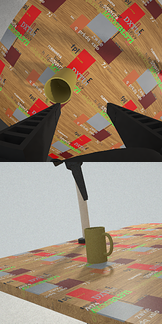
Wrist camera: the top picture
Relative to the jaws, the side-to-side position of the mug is 62 millimeters to the left.
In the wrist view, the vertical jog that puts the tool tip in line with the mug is 3 millimeters up.
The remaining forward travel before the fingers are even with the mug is 199 millimeters.
